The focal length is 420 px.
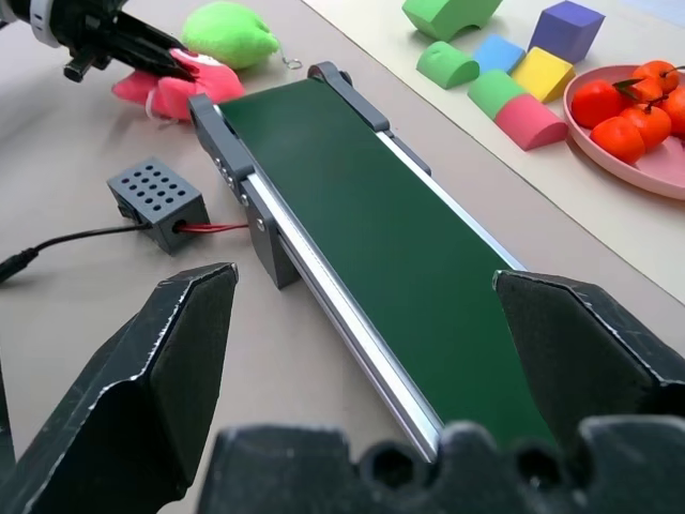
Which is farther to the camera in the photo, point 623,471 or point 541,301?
point 541,301

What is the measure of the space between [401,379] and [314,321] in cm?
10.1

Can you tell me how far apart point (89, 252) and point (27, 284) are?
4.1 centimetres

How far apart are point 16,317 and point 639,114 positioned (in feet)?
1.615

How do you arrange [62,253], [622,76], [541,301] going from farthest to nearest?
[622,76] > [62,253] > [541,301]

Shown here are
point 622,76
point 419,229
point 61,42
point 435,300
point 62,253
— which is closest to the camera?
point 435,300

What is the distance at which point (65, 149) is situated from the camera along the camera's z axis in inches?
14.00

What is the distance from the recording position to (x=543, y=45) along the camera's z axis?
45.9cm

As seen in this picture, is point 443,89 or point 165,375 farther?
point 443,89

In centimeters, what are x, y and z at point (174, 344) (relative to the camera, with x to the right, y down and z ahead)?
(-2.5, 1.3, 6.4)

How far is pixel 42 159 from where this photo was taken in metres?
0.346

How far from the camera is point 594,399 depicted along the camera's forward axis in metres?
0.068

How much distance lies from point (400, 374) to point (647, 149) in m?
0.334

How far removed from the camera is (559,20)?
437 mm

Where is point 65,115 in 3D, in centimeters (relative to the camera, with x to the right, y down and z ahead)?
(-24.8, -12.9, 38.6)

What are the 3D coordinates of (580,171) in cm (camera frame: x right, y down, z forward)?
(21.1, -7.2, 36.3)

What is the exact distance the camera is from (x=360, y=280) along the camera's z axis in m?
0.202

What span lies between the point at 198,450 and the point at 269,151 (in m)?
0.216

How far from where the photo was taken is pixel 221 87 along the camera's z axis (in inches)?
14.52

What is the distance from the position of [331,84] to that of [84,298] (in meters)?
0.224

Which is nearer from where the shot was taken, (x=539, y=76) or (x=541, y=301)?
(x=541, y=301)

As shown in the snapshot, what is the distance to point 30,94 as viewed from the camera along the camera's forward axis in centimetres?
40.1

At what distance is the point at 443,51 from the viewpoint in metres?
0.439
